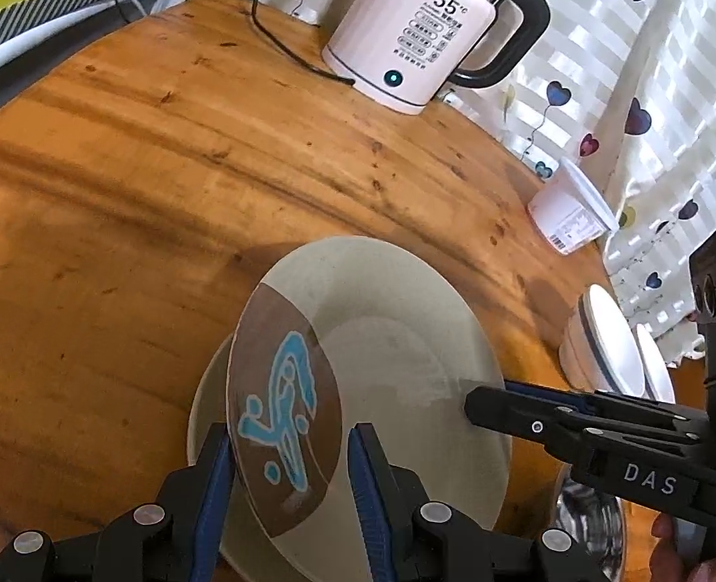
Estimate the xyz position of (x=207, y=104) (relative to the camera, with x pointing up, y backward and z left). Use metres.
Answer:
(0.145, -0.274, 0.108)

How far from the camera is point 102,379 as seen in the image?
0.461 feet

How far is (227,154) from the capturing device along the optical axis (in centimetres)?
25.4

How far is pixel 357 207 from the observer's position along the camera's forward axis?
29.5 centimetres

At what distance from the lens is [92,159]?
0.193 m

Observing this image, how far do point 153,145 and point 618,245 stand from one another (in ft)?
2.855

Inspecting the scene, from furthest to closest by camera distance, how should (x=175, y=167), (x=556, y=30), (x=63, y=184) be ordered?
1. (x=556, y=30)
2. (x=175, y=167)
3. (x=63, y=184)

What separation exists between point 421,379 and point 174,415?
0.107 meters

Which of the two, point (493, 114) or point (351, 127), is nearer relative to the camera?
point (351, 127)

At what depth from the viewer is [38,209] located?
0.521 ft

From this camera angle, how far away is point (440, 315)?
7.58 inches

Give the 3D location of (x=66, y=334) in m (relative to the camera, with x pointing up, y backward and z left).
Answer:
(-0.016, -0.140, 0.122)

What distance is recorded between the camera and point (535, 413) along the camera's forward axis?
0.159 m

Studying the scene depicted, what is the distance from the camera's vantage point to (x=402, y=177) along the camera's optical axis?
0.360 meters

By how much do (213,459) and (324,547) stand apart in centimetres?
4.8

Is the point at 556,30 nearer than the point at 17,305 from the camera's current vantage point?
No

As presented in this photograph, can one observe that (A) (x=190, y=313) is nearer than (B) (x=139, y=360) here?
No

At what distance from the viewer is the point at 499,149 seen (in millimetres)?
614

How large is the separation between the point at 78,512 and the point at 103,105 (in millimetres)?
249

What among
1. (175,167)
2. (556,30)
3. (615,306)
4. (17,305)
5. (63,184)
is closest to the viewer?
(17,305)

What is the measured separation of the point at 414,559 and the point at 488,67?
1.816 ft

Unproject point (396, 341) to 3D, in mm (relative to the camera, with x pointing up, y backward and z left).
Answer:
(-21, -177, -17)

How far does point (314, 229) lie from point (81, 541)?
0.221 meters
